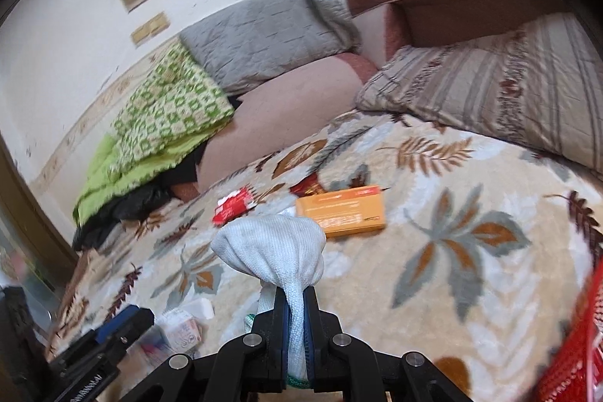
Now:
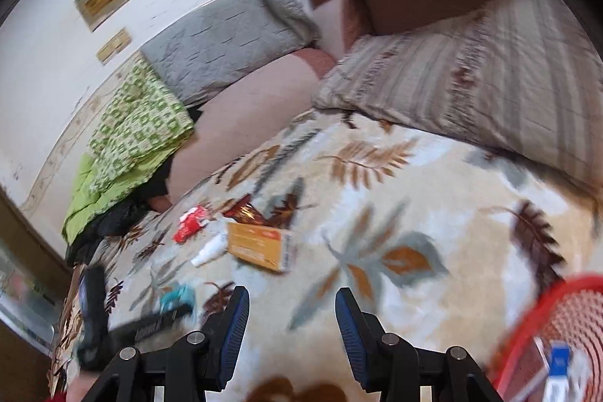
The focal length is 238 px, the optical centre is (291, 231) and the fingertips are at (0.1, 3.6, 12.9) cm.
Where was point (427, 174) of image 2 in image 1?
[492, 166]
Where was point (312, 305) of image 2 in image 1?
[414, 280]
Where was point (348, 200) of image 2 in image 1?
[422, 185]
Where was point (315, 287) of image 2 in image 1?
[412, 262]
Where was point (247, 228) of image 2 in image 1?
[331, 195]
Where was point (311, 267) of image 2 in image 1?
[403, 244]
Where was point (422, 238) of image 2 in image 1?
[504, 216]
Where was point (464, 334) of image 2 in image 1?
[553, 295]
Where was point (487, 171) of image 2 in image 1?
[539, 167]
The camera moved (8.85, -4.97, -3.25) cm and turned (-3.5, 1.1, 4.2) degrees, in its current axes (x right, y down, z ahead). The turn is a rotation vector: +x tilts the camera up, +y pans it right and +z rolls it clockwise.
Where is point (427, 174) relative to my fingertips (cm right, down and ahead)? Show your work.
Match in image 1: (492, 166)
Lens distortion: too large to triangulate
Depth ≈ 26.1 cm
Right of the camera ≈ 17.3 cm
Down from the camera ≈ -7.2 cm
Offset = (right, down, depth) − fingertips = (17.3, -7.2, 26.1) − (0.1, 3.6, 12.9) = (17.2, -10.8, 13.2) cm
Would the fingertips close on that exact spot? no
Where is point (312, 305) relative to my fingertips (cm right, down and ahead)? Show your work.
Match in image 1: (414, 280)
Lens distortion: too large to triangulate
Depth ≈ 22.6 cm
Right of the camera ≈ 2.1 cm
Down from the camera ≈ 7.3 cm
Offset = (right, down, depth) − fingertips = (2.1, 7.3, 22.6) − (0.1, 3.6, 12.9) = (2.0, 3.7, 9.7) cm
Would the fingertips close on that exact spot? no
